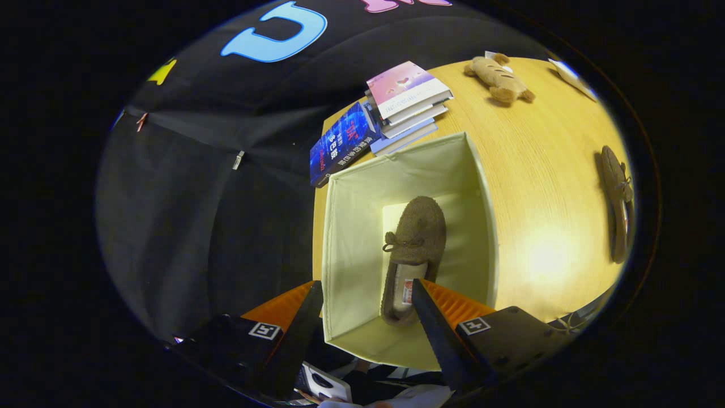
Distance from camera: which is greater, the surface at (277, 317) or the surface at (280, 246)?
The surface at (280, 246).
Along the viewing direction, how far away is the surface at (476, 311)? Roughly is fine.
~3 inches.
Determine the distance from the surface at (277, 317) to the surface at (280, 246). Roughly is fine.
~33 inches.
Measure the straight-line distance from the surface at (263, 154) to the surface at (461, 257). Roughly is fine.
~40 inches.
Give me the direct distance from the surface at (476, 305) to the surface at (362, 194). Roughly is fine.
~10 inches.
